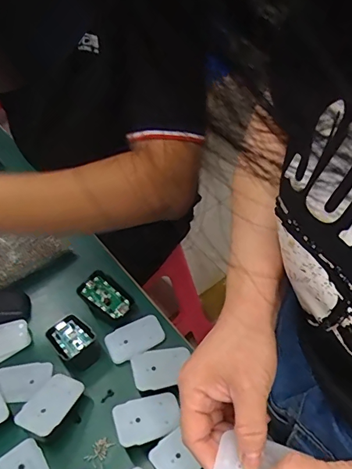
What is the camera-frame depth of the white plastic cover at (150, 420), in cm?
45.7
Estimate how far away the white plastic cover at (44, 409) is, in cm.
47.5
